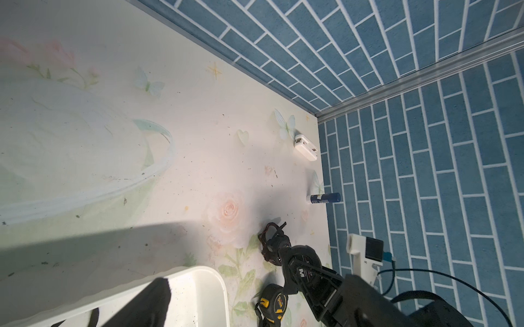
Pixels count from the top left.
offset fingertips→the black tape measure, gripper frame, all three axes
In cm, please. No need to be exact.
right: 3cm, down: 29cm and forward: 15cm

